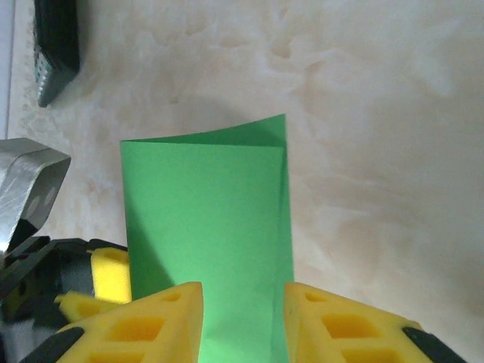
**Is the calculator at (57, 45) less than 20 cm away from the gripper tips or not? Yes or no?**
no

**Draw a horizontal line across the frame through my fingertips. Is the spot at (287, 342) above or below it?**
below

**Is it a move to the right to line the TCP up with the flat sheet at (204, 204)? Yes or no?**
no

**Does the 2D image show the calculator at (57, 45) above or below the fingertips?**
above

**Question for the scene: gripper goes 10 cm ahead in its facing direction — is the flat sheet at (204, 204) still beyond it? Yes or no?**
no

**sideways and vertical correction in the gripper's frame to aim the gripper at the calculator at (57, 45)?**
17.5 cm to the left, then 7.0 cm up

